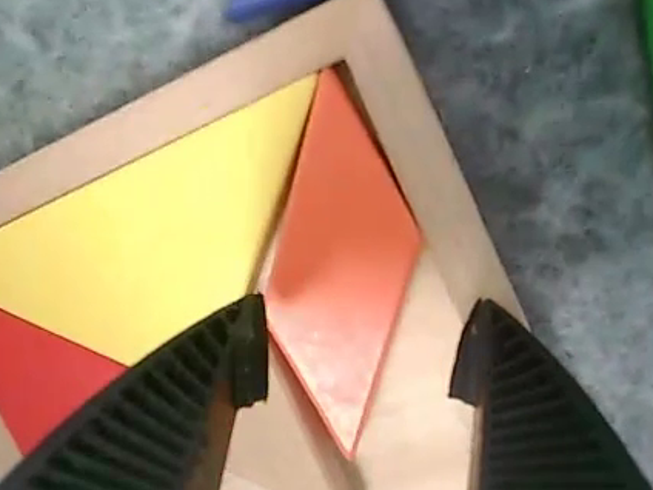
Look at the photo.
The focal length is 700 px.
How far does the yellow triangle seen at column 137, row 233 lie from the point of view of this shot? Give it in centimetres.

14.8

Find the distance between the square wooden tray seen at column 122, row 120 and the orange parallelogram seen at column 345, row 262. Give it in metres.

0.055

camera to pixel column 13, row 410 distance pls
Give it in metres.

0.166

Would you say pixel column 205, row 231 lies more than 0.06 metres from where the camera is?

yes

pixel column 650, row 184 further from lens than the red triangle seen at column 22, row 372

no

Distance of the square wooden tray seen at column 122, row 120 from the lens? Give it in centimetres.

14.2

